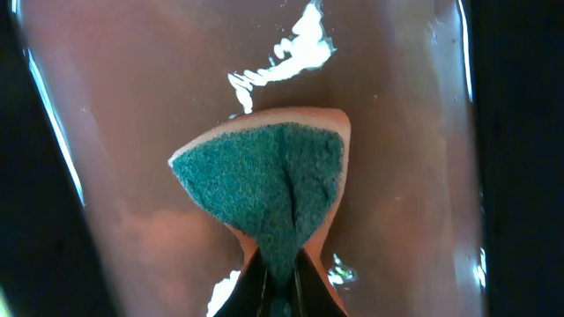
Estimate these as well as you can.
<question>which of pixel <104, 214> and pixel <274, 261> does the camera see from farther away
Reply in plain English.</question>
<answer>Probably pixel <104, 214>.</answer>
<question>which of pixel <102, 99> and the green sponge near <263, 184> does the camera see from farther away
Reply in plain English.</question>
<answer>Probably pixel <102, 99>.</answer>
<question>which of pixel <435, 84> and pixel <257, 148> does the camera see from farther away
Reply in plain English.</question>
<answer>Probably pixel <435, 84>.</answer>
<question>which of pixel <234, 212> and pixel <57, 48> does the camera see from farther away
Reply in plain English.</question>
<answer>Probably pixel <57, 48>.</answer>
